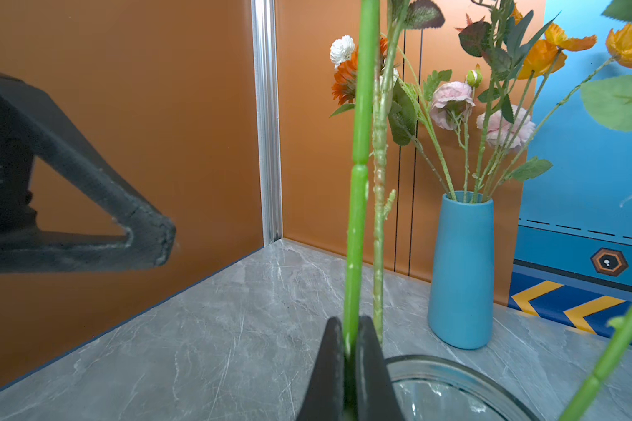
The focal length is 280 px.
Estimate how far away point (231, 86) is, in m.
0.69
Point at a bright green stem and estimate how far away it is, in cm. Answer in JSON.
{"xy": [363, 115], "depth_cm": 7.2}
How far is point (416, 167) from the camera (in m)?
0.61
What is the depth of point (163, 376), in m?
0.38
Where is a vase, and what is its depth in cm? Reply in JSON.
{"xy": [460, 299], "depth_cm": 41.9}
